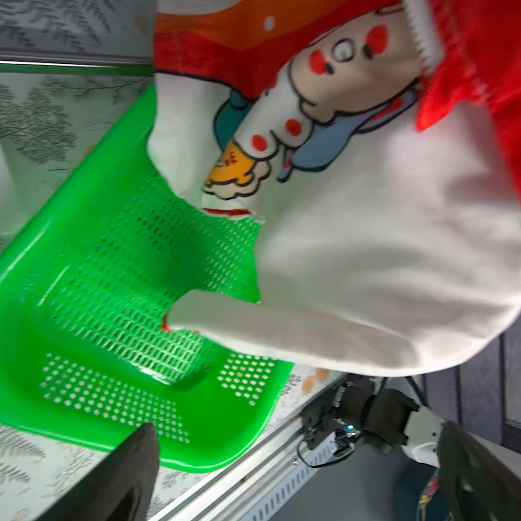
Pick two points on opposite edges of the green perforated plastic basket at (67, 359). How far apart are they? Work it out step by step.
Physical span ≈ 27.2 cm
Opposite edges: (32, 219), (264, 424)
Span in the image = √((264 - 32)² + (424 - 219)²) = 310 px
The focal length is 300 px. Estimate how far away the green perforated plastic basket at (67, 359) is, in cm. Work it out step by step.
Depth = focal length × physical span / span in the image = 300 × 27.2 / 310 = 26.3 cm
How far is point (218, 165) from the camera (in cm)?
23.6
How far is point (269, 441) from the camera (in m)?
0.461
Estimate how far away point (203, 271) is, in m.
0.372
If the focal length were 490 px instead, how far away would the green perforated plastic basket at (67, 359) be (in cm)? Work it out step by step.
Depth = focal length × physical span / span in the image = 490 × 27.2 / 310 = 43.0 cm
